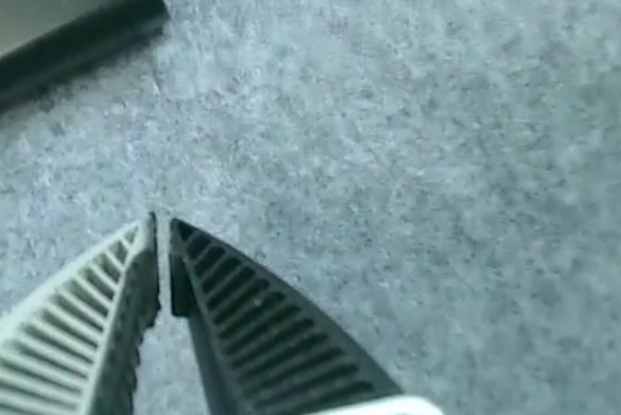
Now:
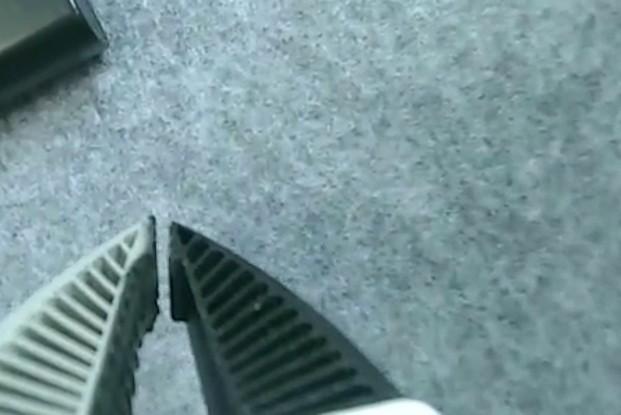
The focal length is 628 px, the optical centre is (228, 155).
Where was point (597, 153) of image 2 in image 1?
out of view
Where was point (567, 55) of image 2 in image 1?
[611, 47]
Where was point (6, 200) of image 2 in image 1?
[63, 163]
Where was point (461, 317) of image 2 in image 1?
[496, 294]
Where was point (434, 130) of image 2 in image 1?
[480, 114]
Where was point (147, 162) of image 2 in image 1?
[201, 133]
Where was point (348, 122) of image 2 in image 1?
[397, 102]
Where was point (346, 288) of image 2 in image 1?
[388, 261]
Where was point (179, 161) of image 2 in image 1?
[233, 133]
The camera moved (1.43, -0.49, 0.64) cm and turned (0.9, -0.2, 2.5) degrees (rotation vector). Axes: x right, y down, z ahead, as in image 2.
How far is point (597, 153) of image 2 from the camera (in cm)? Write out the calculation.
Same point in image 1: out of view, so can't triangulate
Depth: about 16.1 cm
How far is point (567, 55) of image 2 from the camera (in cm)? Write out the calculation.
Same point in image 1: (611, 47)
Lens distortion: small
Corrected for the turn = (611, 47) rotated by (-0.9, 0.2, -2.5) degrees = (608, 40)
Disparity in x = 608 - 567 = 41 px
Pixels from centre = 608 - 228 = 380 px
Depth = (focal length * move right - pixels from centre * move ahead) / disparity = (628 * 1.43 - 380 * 0.64) / 41 = (898.04 - 243.2) / 41 = 654.84 / 41 = 16.0 cm
